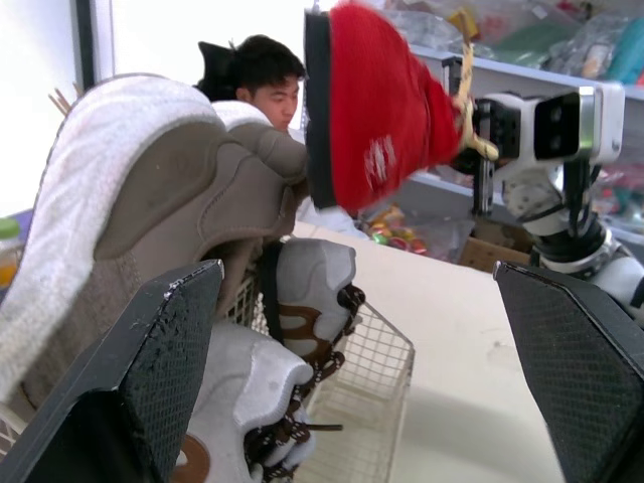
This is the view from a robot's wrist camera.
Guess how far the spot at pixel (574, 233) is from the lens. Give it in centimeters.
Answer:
35.2
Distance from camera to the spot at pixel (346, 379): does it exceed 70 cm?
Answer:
no
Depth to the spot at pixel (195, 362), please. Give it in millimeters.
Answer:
83
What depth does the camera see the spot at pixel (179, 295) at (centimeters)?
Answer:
7.4
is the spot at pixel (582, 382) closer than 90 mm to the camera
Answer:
yes
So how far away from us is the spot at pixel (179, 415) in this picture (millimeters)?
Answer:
74
